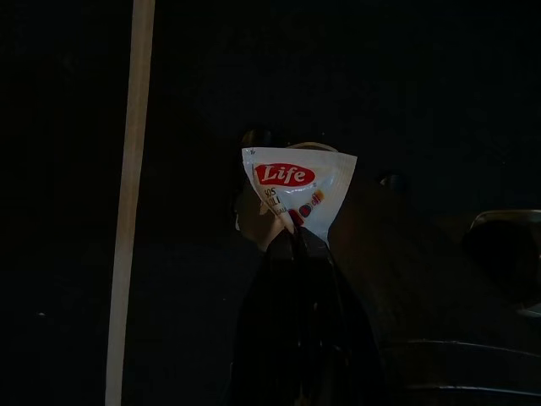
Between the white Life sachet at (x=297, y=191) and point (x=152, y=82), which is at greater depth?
point (x=152, y=82)

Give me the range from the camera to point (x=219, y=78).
approx. 55 cm

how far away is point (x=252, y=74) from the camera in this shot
approx. 55 cm

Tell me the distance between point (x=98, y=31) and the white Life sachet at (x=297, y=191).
approx. 53 cm

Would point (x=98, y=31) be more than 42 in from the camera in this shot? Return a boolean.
false

